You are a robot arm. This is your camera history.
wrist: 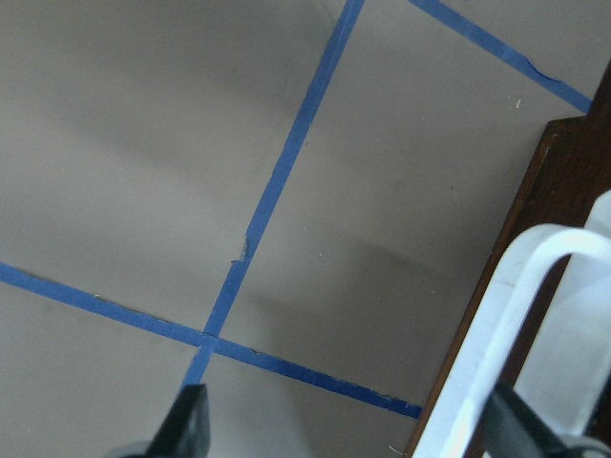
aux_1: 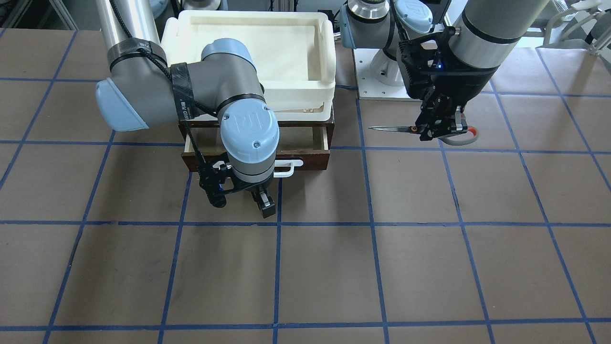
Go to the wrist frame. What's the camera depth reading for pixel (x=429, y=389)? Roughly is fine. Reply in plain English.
The distance from the camera to pixel (x=429, y=389) is 31 centimeters.

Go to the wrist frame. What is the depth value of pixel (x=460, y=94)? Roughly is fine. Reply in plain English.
Looking through the camera, pixel (x=460, y=94) is about 28 centimeters away.

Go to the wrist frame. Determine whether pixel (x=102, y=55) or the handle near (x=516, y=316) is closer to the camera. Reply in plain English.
Measured from the camera, the closer of pixel (x=102, y=55) and the handle near (x=516, y=316) is the handle near (x=516, y=316).

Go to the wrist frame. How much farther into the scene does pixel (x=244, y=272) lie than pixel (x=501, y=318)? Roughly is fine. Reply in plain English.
From the viewpoint, pixel (x=244, y=272) is farther than pixel (x=501, y=318) by approximately 13 centimeters.

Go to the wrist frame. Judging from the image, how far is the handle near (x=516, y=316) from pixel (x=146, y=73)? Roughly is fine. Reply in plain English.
Straight-line distance, the handle near (x=516, y=316) to pixel (x=146, y=73): 22 centimeters.

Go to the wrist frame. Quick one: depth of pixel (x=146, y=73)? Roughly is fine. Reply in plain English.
The z-distance from the camera to pixel (x=146, y=73) is 24 centimeters.

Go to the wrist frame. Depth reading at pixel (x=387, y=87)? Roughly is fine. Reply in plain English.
Looking through the camera, pixel (x=387, y=87) is about 27 centimeters away.

